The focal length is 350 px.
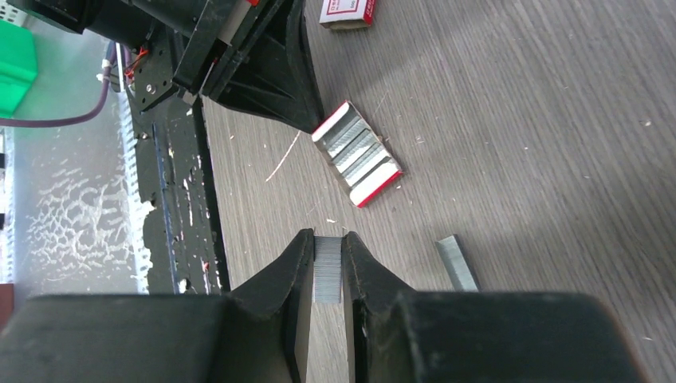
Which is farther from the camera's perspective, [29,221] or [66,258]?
[29,221]

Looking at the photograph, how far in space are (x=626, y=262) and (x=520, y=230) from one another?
1.89 inches

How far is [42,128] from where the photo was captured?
21.69 inches

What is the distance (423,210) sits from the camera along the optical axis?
222mm

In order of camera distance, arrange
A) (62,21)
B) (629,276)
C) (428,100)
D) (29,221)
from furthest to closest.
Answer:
(29,221) → (62,21) → (428,100) → (629,276)

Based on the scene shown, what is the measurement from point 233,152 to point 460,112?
0.201 metres

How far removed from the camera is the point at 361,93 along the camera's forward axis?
0.833 feet

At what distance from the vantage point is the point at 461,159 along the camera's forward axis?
0.697 feet

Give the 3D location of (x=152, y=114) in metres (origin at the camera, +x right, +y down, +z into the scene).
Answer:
(-0.205, -0.092, 0.387)

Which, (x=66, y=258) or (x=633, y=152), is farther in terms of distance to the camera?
(x=66, y=258)

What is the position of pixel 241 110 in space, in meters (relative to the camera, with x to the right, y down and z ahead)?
(-0.062, -0.057, 0.232)

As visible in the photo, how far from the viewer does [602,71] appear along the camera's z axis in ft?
0.588

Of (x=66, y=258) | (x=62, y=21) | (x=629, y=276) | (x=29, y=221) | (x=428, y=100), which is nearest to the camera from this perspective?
(x=629, y=276)

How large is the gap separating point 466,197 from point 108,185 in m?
0.420

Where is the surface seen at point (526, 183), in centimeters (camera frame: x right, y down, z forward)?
(10.8, -0.7, 19.3)

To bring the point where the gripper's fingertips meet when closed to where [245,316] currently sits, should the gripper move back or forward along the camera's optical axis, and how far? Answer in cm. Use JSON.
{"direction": "back", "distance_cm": 10.8}

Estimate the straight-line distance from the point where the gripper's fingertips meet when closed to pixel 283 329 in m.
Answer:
0.091

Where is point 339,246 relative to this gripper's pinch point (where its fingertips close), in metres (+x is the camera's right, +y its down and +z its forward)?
(0.005, 0.003, -0.008)

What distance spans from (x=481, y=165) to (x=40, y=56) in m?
0.735

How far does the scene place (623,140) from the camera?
172 mm

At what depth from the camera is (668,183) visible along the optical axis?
0.162 metres

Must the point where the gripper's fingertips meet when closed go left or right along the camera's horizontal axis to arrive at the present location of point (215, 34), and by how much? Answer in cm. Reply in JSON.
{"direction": "left", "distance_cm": 5.7}

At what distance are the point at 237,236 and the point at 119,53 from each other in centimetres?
31.8

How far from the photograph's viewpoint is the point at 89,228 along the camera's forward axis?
0.439m

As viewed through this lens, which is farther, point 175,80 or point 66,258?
point 66,258

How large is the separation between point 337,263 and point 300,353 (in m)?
0.058

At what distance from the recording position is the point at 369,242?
0.785 ft
